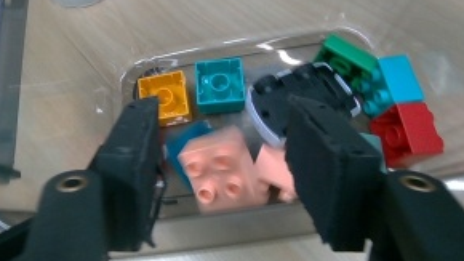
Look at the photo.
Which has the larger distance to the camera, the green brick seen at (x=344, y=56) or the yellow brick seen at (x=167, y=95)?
yellow brick
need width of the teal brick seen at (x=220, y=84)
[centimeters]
3.2
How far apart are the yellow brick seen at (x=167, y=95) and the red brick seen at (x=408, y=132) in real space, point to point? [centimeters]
15.1
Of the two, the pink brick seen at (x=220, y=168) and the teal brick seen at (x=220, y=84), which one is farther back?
teal brick
